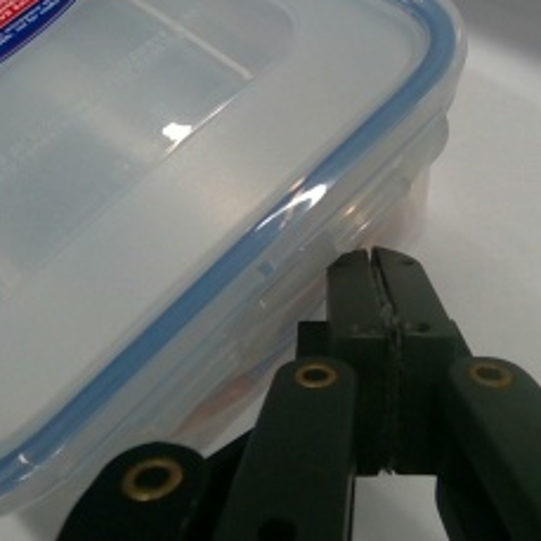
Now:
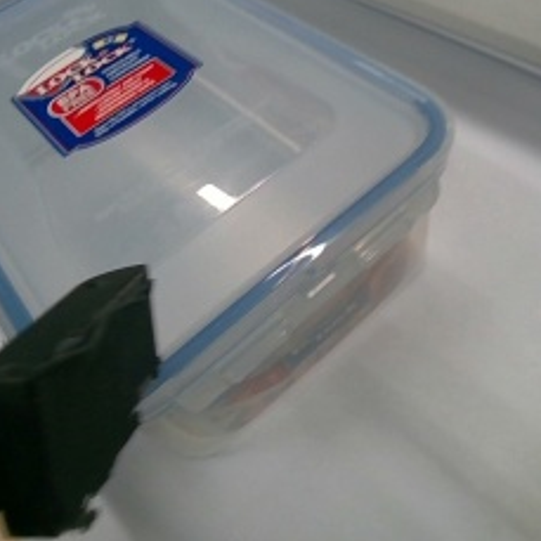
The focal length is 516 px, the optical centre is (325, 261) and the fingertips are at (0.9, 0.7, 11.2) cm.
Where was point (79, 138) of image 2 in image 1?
out of view
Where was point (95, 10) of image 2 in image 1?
out of view
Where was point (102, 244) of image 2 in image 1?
out of view
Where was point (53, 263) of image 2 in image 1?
out of view
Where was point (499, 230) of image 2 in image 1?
[516, 173]
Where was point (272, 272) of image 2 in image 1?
[232, 250]
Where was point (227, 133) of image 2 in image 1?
[148, 64]
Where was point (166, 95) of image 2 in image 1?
[52, 13]
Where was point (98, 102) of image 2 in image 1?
out of view
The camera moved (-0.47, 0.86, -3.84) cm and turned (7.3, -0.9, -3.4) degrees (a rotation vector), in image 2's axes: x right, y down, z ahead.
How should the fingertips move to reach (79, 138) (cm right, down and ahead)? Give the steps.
Same point in image 1: out of view, so can't triangulate
Depth by eye: about 15.6 cm
Right of the camera = (x - centre x) * depth / focal length = (79 - 325) * 15.6 / 516 = -7.4 cm
Down from the camera = (y - centre y) * depth / focal length = (138 - 261) * 15.6 / 516 = -3.7 cm
Offset = (right, down, depth) - fingertips = (-7.4, -3.7, 15.6) - (0.9, 0.7, 11.2) = (-8.3, -4.4, 4.4) cm
Would closing now pinch that exact spot? no
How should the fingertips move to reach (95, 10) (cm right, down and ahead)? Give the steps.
Same point in image 1: out of view, so can't triangulate
Depth by eye: about 18.7 cm
Right of the camera = (x - centre x) * depth / focal length = (95 - 325) * 18.7 / 516 = -8.3 cm
Down from the camera = (y - centre y) * depth / focal length = (10 - 261) * 18.7 / 516 = -9.1 cm
Offset = (right, down, depth) - fingertips = (-8.3, -9.1, 18.7) - (0.9, 0.7, 11.2) = (-9.2, -9.8, 7.5) cm
Would closing now pinch that exact spot? no
